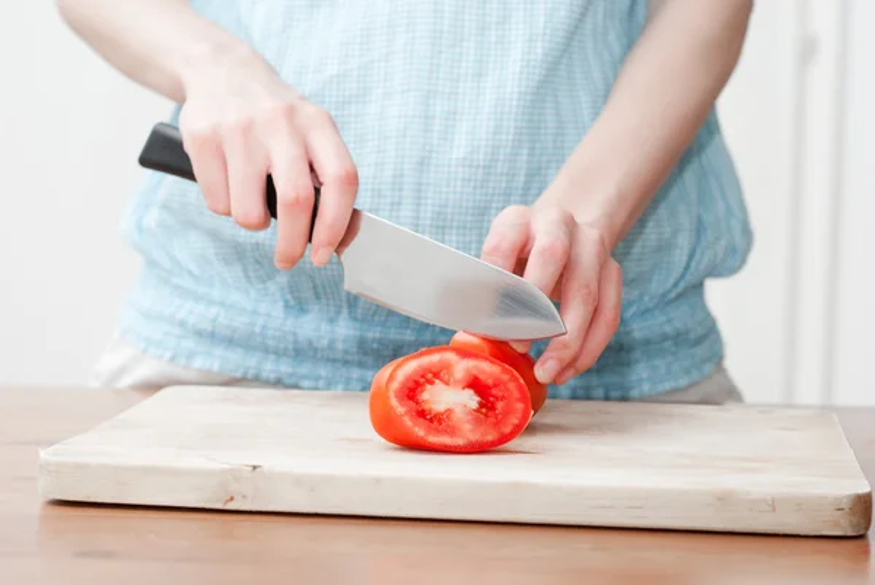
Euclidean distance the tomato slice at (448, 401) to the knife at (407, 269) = 10 cm
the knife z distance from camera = 114 cm
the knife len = 27 cm
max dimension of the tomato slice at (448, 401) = 9 cm
